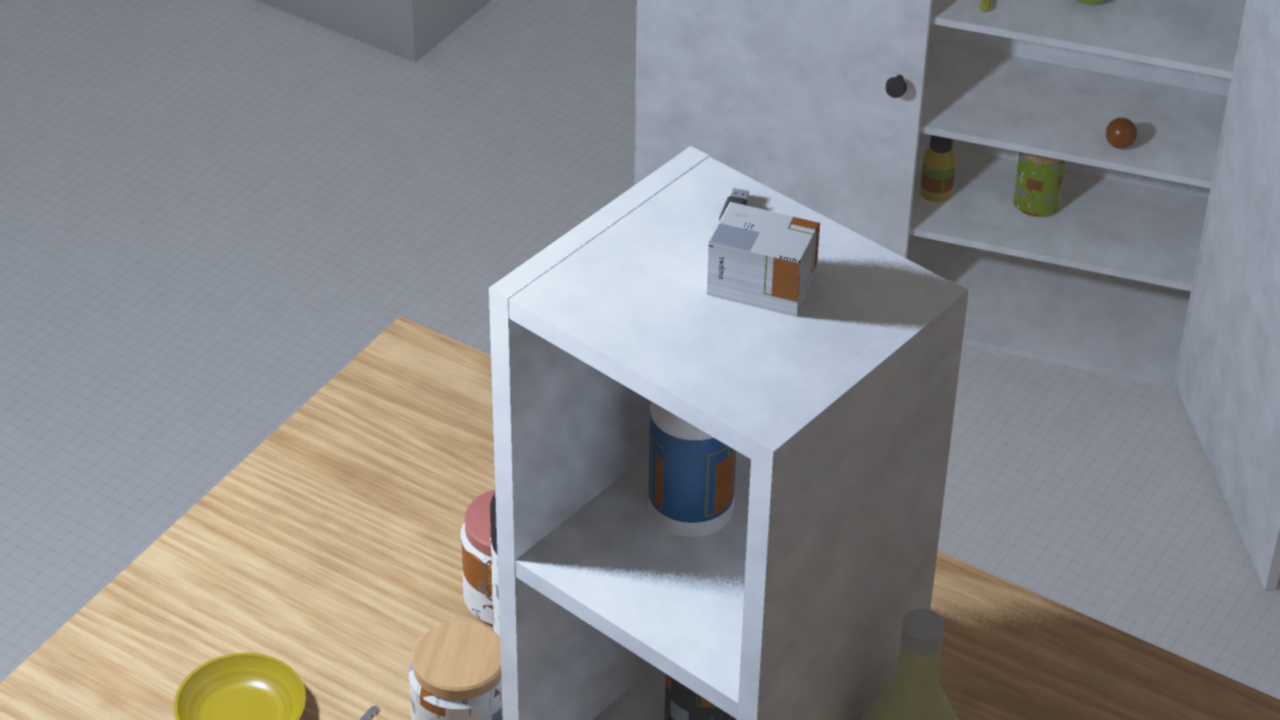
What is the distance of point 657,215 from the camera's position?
1.93 meters

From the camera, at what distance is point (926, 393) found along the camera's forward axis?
189.1 cm

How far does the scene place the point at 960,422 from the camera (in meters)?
3.55

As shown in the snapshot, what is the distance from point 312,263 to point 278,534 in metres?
1.40

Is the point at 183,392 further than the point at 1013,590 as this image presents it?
Yes

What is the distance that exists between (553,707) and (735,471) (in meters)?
0.25

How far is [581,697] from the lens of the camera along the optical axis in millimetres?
2209

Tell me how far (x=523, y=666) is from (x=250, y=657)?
29.6cm

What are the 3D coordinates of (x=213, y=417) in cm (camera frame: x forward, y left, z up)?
(354.2, 55.6, -7.5)

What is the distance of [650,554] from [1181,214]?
5.767ft

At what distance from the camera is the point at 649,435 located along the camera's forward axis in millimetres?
2100

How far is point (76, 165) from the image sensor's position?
3.94 metres

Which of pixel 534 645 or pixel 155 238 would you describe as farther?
pixel 155 238

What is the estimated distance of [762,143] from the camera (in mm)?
3538

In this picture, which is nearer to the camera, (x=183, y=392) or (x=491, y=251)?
(x=183, y=392)

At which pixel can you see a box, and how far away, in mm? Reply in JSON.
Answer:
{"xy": [763, 258], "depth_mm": 1822}

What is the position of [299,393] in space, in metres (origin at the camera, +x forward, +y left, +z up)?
(3.579, 0.449, -0.044)

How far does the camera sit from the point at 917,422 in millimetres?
1901
